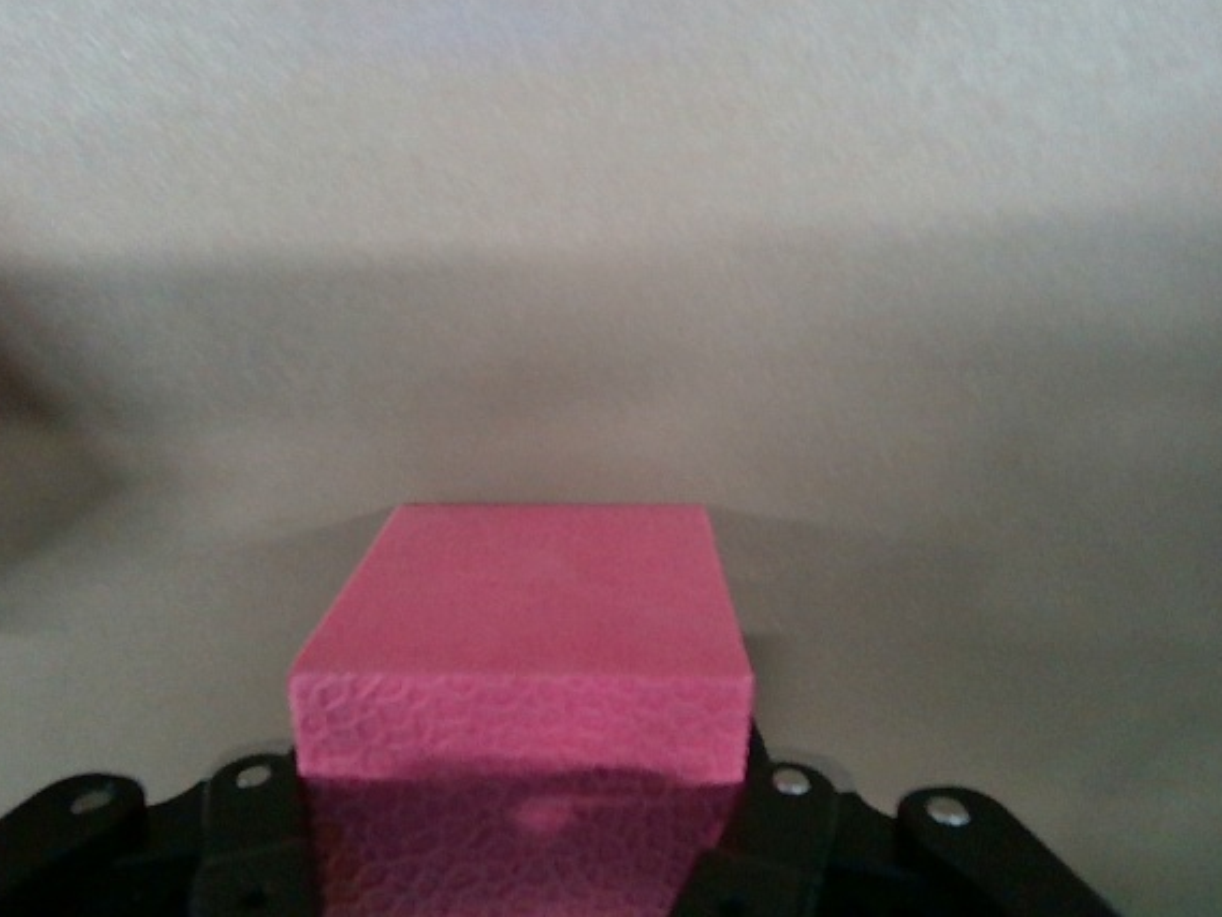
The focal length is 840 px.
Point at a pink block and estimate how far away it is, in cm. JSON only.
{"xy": [520, 692], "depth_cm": 10.7}
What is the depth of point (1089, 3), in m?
0.133
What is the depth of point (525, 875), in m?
0.112
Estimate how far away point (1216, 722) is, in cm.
17.3
